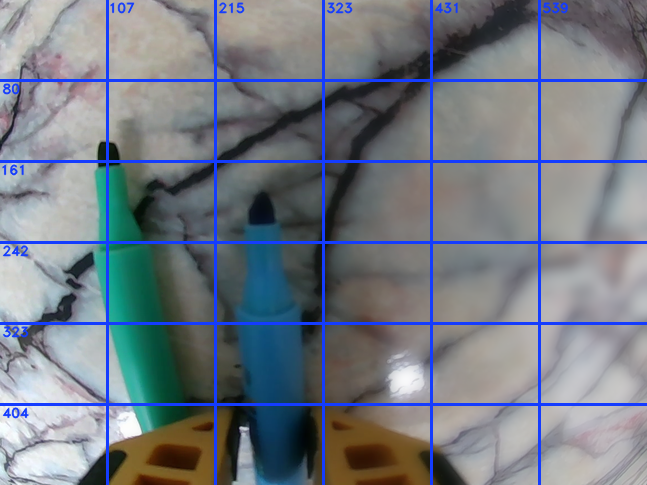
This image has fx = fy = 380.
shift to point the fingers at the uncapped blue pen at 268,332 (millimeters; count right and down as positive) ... [-4, -25]
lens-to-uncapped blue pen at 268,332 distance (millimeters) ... 78
